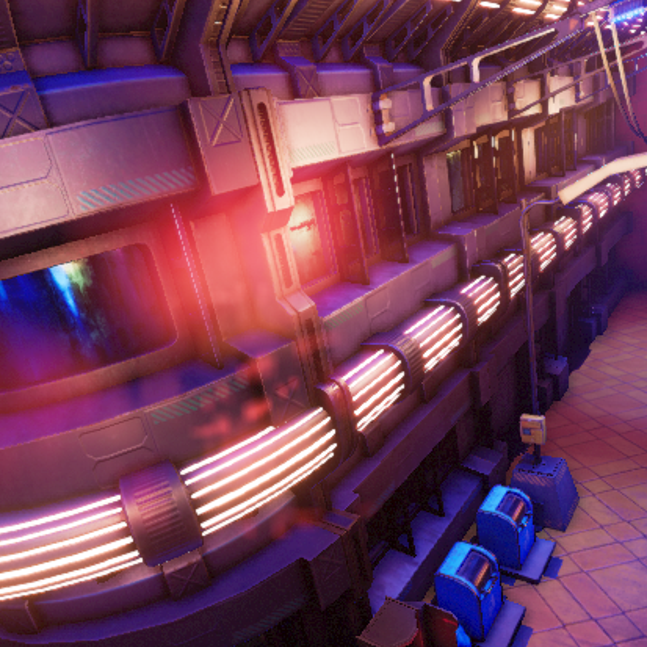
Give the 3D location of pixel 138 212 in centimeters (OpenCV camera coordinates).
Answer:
(-162, -94, 433)

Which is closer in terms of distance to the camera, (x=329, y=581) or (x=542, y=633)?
(x=329, y=581)

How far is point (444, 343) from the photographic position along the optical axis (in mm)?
7460

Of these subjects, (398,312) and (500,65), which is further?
(500,65)

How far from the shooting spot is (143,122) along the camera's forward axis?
4124 millimetres

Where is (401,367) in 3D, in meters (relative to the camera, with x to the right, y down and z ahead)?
(0.95, 0.59, 6.49)

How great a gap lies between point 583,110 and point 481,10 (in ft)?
29.4

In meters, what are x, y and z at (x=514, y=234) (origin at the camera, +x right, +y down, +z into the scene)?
(3.85, -1.73, 11.36)

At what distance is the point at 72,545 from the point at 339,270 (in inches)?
192

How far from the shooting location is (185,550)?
4215 mm

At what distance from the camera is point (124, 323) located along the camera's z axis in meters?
4.86

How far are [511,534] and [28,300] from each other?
7898 mm

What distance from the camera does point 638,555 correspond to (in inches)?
337

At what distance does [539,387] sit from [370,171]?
28.1ft

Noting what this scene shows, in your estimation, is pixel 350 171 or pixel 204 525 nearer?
pixel 204 525

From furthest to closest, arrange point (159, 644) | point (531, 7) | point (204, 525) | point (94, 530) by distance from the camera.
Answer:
point (531, 7), point (159, 644), point (204, 525), point (94, 530)

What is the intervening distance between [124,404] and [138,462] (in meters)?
0.56

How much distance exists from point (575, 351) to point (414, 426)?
11150 mm

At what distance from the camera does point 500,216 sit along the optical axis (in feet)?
35.2

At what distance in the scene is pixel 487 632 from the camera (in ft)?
24.0

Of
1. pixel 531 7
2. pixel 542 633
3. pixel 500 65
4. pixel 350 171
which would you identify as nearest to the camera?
pixel 350 171

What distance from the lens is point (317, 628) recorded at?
20.6 ft

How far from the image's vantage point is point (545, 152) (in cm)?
1480
